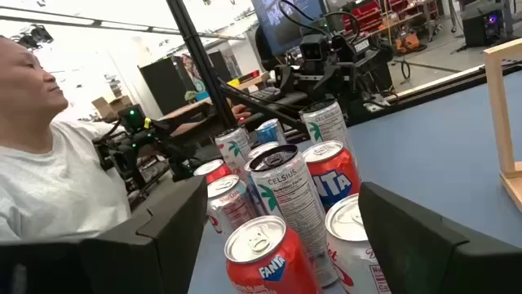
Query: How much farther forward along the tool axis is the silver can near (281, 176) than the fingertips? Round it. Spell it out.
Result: five inches
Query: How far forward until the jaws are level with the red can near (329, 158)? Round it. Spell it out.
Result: seven inches
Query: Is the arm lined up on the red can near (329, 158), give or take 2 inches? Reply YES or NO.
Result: NO
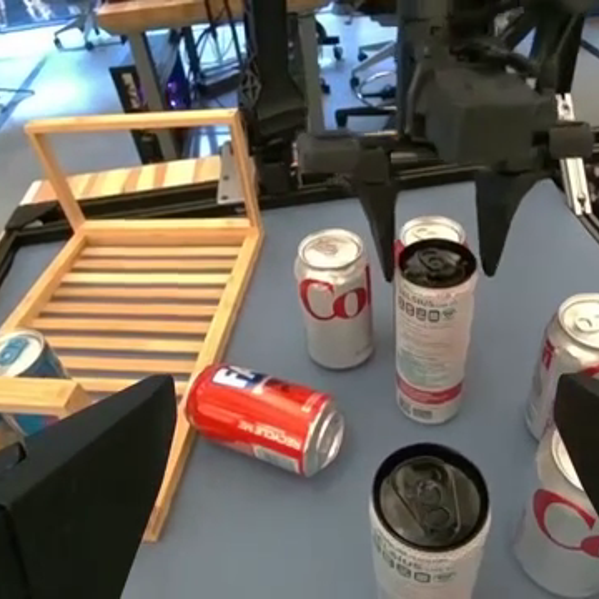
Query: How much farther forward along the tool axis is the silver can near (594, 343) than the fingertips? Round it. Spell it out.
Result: nine inches
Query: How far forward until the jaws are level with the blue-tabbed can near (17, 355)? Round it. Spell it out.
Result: nine inches
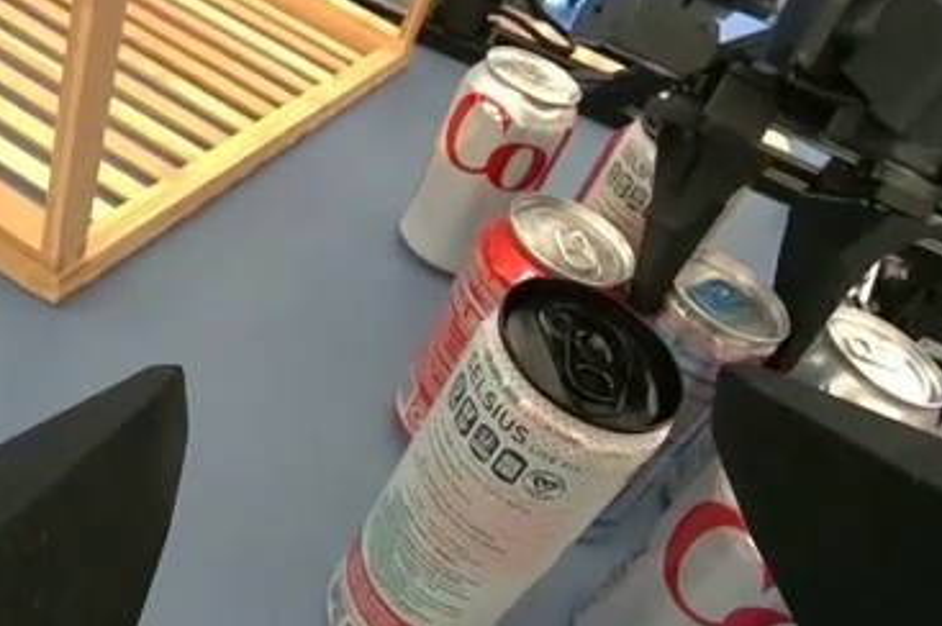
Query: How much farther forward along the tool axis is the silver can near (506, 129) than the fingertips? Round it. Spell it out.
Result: twelve inches
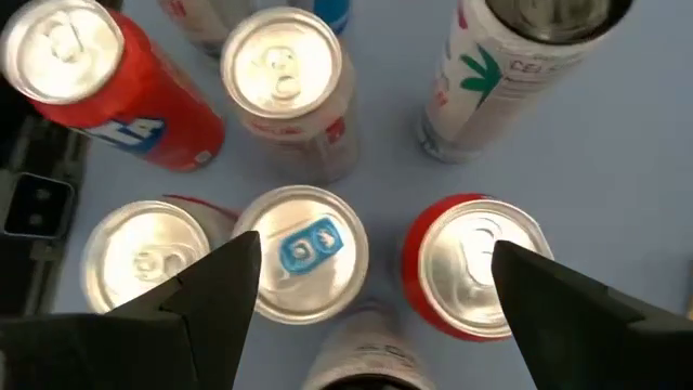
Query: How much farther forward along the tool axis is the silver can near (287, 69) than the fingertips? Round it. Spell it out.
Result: three inches
